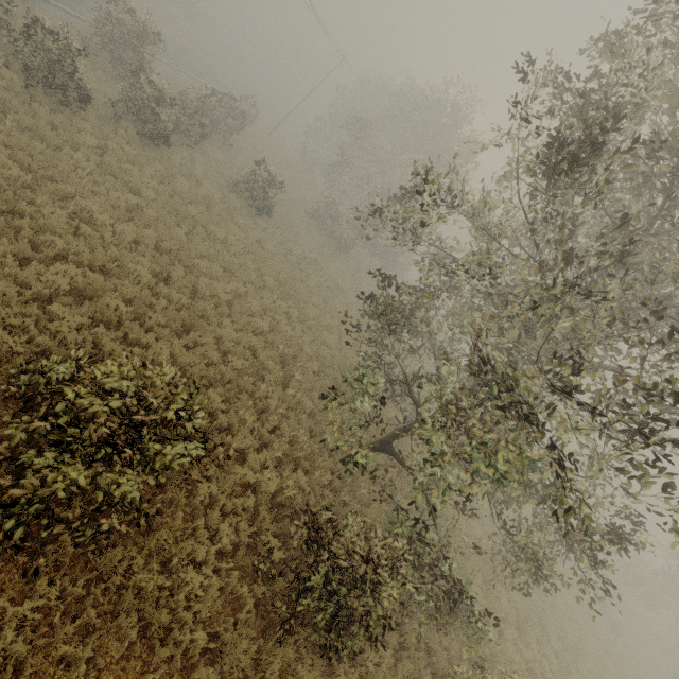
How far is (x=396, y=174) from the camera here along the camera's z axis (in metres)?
32.7

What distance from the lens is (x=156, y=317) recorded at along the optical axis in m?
9.32

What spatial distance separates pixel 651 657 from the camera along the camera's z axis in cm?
2214

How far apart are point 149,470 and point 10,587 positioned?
2207mm

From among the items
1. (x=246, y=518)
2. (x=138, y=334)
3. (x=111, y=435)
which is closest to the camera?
(x=111, y=435)

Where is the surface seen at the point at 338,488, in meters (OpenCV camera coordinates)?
(-0.02, 4.66, 10.61)

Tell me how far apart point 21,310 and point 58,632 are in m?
5.75

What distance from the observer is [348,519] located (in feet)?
26.2

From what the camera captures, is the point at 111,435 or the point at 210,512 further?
the point at 210,512

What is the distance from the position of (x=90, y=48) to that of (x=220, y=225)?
41.8 feet

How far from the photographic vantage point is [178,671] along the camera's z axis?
545 centimetres

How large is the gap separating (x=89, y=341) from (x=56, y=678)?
18.9 ft

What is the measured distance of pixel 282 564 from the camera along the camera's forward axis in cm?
790

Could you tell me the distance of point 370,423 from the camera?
727 centimetres

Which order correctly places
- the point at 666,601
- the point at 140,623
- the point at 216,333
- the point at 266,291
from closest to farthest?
the point at 140,623 < the point at 216,333 < the point at 266,291 < the point at 666,601

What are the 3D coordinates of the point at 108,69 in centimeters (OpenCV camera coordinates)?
(-1200, -1404, 1766)

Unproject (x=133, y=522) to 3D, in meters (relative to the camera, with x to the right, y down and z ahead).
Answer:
(-3.80, 3.37, 6.25)

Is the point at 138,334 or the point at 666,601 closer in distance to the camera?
the point at 138,334

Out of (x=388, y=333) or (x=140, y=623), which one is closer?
(x=140, y=623)

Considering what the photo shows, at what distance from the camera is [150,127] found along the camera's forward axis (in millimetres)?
15094

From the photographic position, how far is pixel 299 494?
9.02 metres

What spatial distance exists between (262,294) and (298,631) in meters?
11.5

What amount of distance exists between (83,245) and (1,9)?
47.3 feet
